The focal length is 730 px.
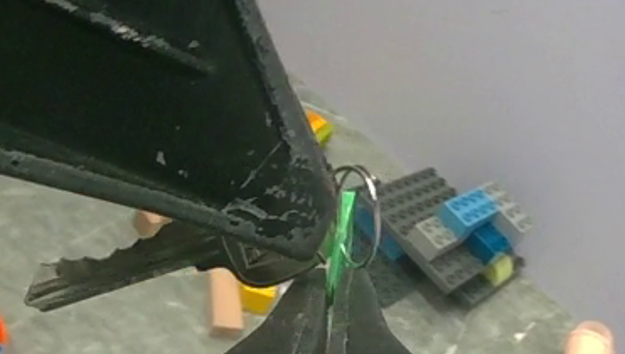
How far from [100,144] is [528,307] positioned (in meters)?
0.718

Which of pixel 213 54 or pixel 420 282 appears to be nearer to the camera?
pixel 213 54

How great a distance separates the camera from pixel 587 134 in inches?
28.00

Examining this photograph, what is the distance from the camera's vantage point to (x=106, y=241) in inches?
24.03

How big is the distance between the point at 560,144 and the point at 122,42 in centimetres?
68.5

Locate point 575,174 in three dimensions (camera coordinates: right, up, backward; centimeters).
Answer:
(26.9, 0.3, -73.0)

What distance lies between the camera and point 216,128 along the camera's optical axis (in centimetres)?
11.4

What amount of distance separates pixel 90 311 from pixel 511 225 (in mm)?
402

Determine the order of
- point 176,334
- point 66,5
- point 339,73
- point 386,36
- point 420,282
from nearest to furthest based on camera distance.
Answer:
point 66,5 → point 176,334 → point 420,282 → point 386,36 → point 339,73

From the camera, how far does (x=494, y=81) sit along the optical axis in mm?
757

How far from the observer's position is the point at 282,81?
0.375ft

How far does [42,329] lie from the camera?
529mm

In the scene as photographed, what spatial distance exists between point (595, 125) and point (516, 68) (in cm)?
9.9

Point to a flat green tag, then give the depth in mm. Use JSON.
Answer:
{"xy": [342, 226], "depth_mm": 129}

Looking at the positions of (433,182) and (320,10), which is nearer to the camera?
(433,182)

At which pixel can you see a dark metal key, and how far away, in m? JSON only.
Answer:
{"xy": [122, 268], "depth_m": 0.128}

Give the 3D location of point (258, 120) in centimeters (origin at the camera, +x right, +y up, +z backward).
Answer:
(-0.8, 0.9, -11.5)

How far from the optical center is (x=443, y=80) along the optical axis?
31.30 inches

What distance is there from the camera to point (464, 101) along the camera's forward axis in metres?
0.786
